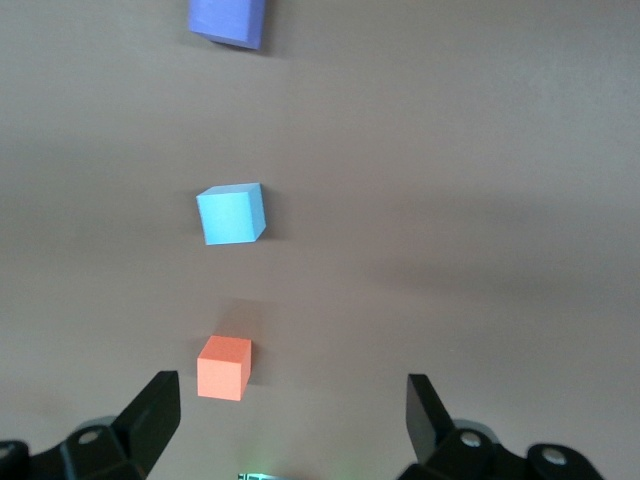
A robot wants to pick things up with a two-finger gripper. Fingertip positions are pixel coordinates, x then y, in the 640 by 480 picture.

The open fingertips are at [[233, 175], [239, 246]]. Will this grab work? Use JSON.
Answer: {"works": true}

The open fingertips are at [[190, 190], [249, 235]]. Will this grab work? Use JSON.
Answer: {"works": false, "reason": "finger_hits_object"}

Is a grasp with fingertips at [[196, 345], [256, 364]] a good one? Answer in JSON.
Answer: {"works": true}

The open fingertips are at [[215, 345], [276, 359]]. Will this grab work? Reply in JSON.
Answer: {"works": false, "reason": "finger_hits_object"}

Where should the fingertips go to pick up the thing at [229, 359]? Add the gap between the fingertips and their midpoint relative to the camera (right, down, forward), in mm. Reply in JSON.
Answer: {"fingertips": [[196, 364], [256, 368]], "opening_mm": 88, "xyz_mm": [-139, 180, 556]}

